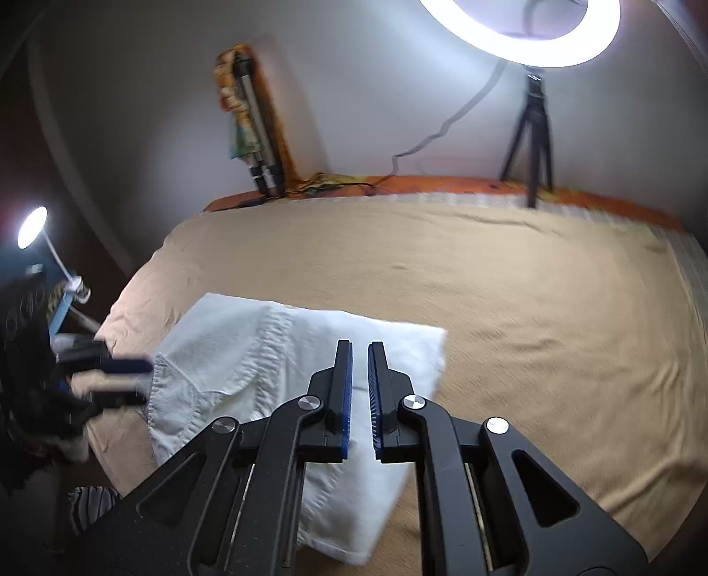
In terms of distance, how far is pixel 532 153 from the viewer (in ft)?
0.890

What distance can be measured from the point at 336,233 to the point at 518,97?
341mm

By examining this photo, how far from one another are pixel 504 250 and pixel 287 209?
0.359 meters

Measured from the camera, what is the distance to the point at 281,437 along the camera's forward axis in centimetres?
6.1

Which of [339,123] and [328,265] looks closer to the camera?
[328,265]

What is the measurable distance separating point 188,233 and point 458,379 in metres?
0.603

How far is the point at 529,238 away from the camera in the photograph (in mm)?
276

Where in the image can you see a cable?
(442,128)

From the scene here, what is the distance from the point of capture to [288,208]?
0.468 m

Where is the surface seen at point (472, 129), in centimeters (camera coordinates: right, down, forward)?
(18.1, -23.1, 34.6)

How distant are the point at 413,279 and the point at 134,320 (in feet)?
1.516

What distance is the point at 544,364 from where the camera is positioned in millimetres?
176

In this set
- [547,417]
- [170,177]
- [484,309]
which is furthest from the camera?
[170,177]

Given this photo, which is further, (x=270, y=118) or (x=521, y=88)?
(x=270, y=118)

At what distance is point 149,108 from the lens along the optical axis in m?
0.492

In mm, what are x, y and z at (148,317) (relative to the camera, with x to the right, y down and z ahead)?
(-343, 65, 352)

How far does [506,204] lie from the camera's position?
0.338 meters

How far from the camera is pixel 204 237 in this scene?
488 millimetres
